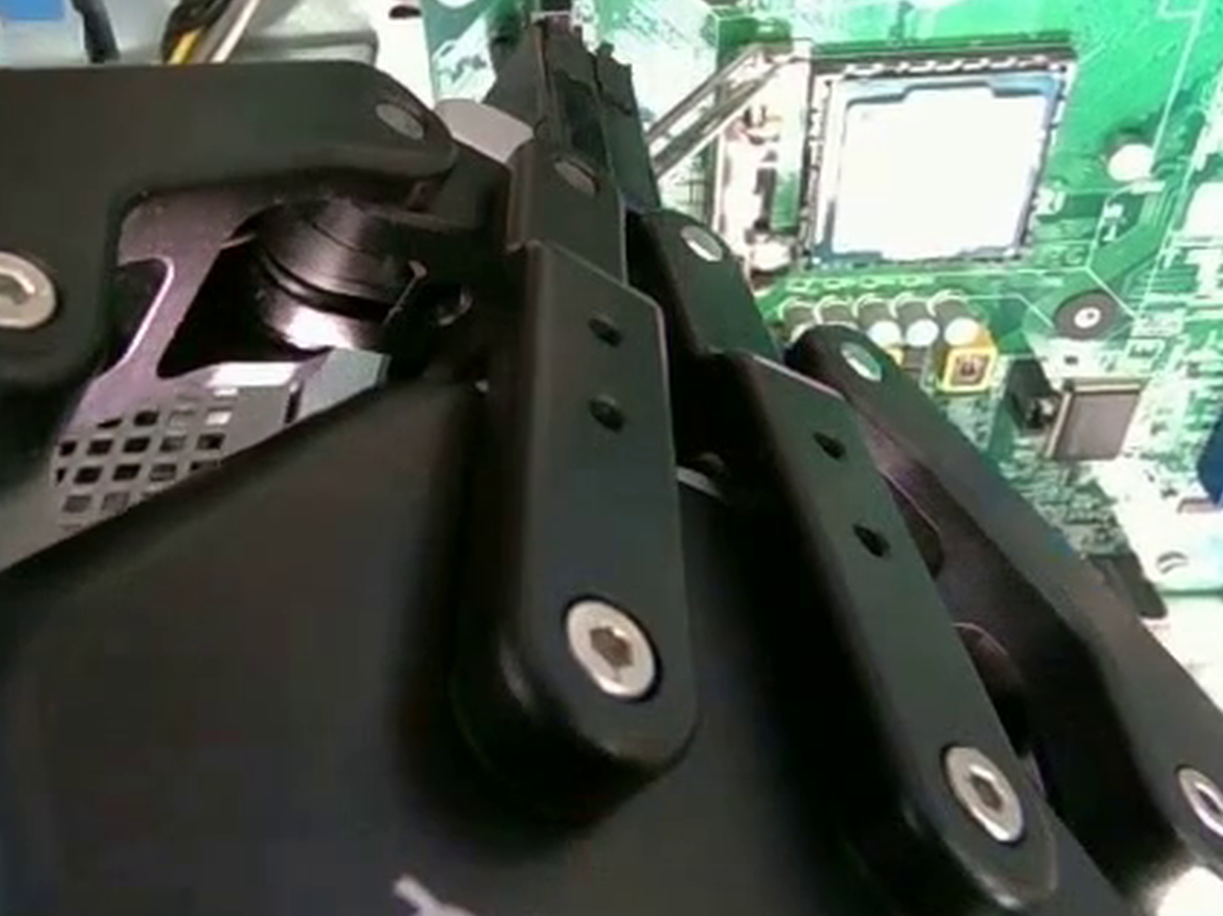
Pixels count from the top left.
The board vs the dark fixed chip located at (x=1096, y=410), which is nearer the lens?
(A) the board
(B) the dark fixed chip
A
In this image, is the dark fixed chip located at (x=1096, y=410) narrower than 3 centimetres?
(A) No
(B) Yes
B
